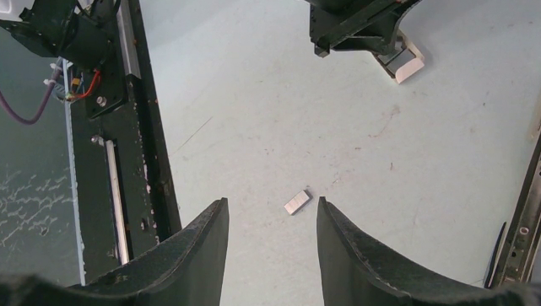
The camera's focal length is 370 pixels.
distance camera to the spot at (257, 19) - 45.5 centimetres
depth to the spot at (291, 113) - 40.2 centimetres
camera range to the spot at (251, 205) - 39.3 centimetres
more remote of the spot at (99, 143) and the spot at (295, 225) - the spot at (99, 143)
